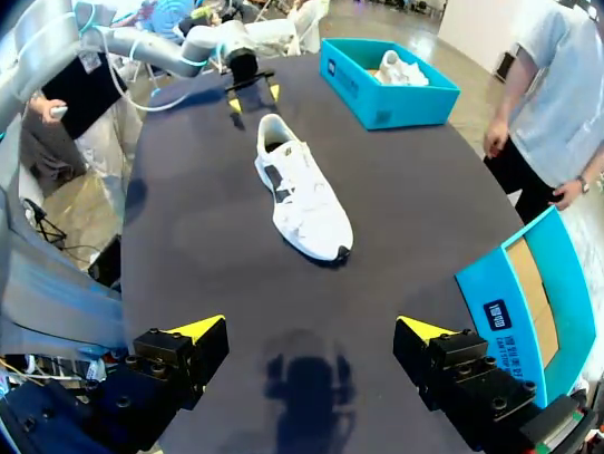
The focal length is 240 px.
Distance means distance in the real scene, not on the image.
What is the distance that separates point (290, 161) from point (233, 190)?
151mm

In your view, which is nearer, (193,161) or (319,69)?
(193,161)

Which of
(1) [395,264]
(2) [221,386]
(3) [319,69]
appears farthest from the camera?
(3) [319,69]

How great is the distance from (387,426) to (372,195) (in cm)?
43.9

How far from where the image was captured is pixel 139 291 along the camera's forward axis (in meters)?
0.367

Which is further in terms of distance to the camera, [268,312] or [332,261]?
[332,261]

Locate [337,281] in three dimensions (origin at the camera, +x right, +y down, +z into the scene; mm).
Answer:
(58, 91, 381)

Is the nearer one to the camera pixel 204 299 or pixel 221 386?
pixel 221 386

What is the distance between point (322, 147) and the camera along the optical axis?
0.526m

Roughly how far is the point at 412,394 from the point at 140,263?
1.847ft

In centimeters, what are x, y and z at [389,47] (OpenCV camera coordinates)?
(31.8, -68.2, 64.6)

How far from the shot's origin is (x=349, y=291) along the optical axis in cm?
37.3

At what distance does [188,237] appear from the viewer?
42.1 centimetres

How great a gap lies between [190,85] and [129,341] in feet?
2.869

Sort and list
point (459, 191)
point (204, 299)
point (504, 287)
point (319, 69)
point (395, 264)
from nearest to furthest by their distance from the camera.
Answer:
point (504, 287), point (204, 299), point (395, 264), point (459, 191), point (319, 69)

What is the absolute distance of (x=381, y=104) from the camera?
19.10 inches

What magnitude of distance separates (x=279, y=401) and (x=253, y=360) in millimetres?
78

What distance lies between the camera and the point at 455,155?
0.531m

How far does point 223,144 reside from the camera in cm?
53.7

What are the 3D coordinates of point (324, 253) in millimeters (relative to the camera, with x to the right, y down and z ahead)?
(35, 40, 352)

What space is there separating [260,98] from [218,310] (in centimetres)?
59.7

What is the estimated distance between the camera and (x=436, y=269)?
15.21 inches

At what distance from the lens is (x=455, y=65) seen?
2.708 metres
